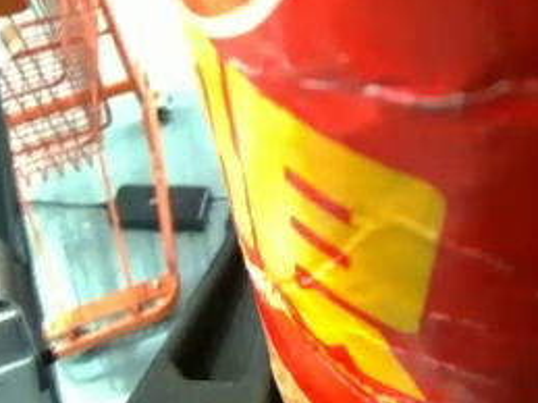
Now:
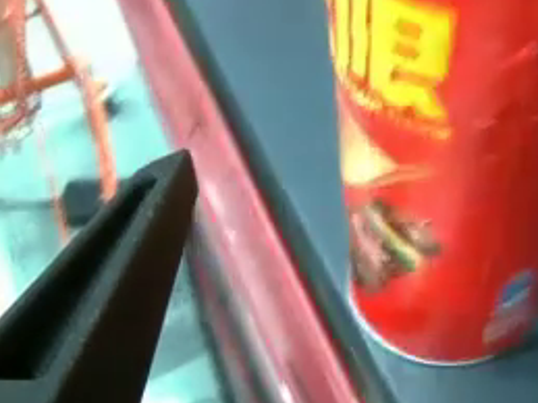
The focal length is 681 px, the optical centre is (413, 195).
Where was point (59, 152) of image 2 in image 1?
[113, 157]
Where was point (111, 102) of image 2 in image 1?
[163, 110]
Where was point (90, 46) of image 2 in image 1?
[146, 56]
